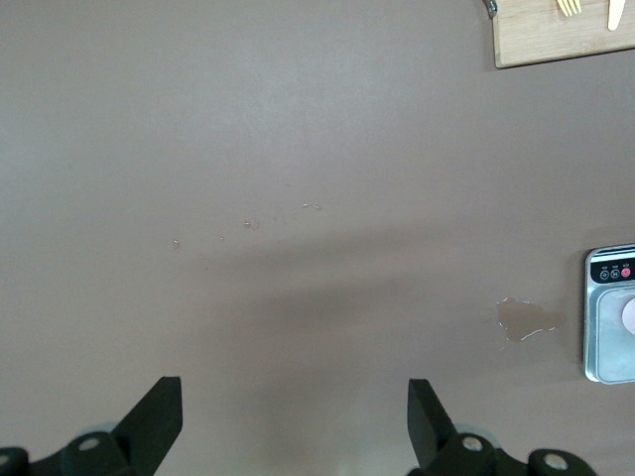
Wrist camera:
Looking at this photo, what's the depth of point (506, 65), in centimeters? 48.3 centimeters
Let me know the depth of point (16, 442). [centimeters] 60.0 centimeters
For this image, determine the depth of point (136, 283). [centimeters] 54.6 centimeters
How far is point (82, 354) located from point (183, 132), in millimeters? 364 millimeters
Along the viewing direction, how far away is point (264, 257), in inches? 21.2 inches
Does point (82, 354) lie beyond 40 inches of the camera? no
